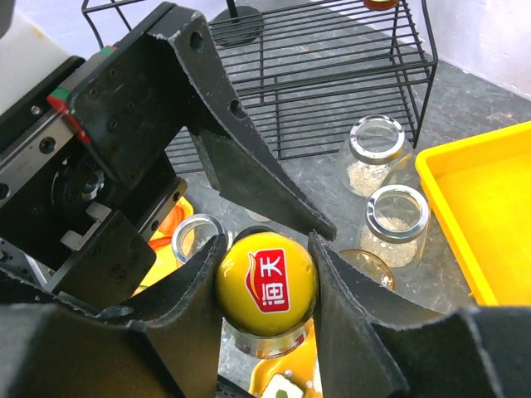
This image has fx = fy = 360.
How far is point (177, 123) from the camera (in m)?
0.16
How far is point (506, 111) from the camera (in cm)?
55.4
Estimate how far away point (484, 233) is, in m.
0.47
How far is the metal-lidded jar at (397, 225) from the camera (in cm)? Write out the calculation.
Physical size ≈ 6.8 cm
Opposite edges: (365, 219), (427, 232)
Apparent size = √((427 − 365)² + (232 − 219)²) = 63 px
Distance = focal length × physical size ÷ apparent size = 360 × 6.8 ÷ 63 = 38.9 cm
